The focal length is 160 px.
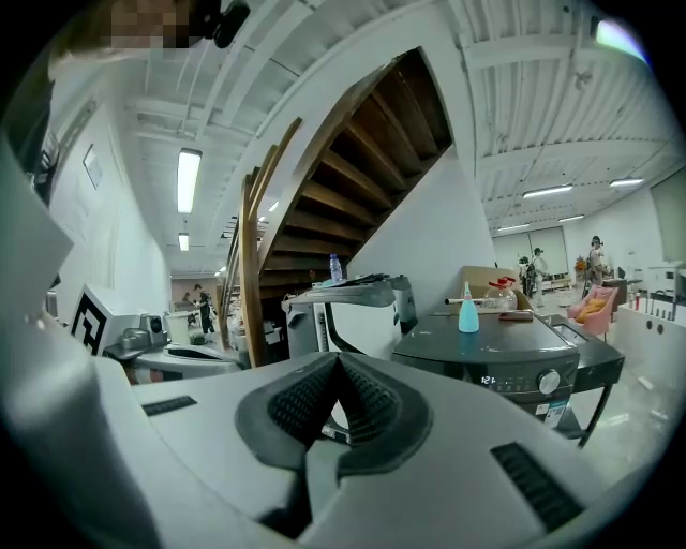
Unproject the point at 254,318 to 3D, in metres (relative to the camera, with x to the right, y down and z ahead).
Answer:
(-0.870, 0.479, 1.422)

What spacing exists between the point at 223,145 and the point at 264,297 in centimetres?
181.8

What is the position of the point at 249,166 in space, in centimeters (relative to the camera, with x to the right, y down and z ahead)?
(-105.6, -115.3, 147.0)

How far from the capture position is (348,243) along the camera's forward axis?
2.282 metres

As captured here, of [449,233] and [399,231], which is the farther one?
[399,231]

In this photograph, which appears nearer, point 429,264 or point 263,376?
point 263,376

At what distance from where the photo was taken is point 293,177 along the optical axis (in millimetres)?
1111

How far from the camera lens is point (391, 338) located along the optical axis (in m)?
0.825

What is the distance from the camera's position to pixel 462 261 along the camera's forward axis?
62.56 inches

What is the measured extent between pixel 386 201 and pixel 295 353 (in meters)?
1.799

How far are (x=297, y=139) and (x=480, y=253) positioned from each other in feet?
7.162

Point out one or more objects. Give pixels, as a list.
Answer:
- knob (551, 381)
- washer (505, 359)

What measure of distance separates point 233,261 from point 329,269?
134.7 cm

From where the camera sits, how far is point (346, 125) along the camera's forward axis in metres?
0.874

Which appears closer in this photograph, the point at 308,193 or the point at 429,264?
the point at 308,193

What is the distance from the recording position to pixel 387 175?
1.499m

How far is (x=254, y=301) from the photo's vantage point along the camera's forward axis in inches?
57.30

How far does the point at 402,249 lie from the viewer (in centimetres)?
196.8
